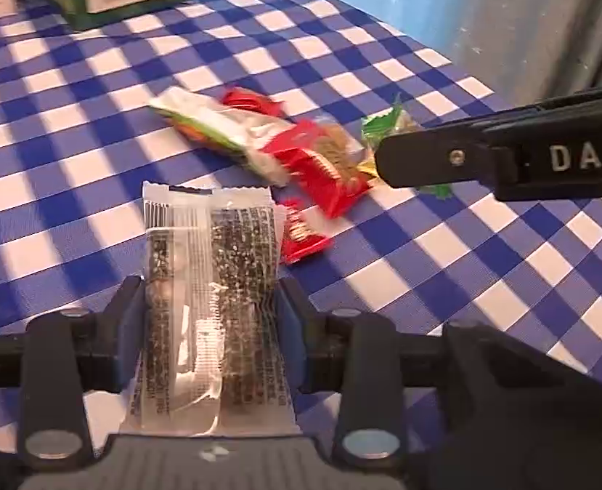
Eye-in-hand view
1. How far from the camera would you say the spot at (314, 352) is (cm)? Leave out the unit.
10
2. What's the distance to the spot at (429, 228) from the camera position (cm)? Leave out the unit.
34
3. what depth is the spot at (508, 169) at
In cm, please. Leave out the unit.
13
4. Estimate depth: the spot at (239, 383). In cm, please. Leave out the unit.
14
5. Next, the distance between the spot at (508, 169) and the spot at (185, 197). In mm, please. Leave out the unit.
95
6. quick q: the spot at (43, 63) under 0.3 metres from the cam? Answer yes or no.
no
